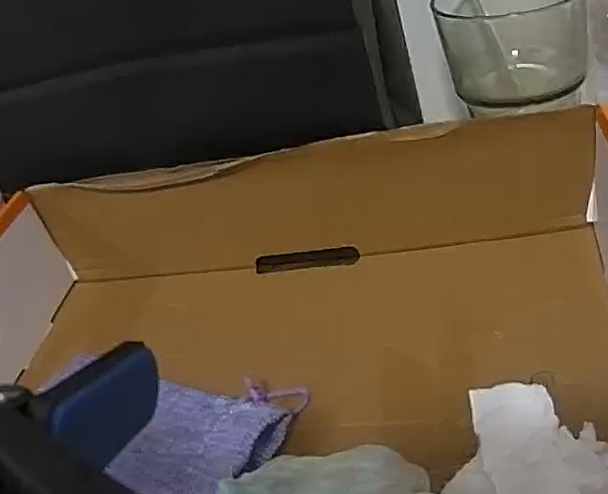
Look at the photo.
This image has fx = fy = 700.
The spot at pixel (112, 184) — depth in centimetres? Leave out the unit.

37.7

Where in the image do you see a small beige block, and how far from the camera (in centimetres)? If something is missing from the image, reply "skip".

skip

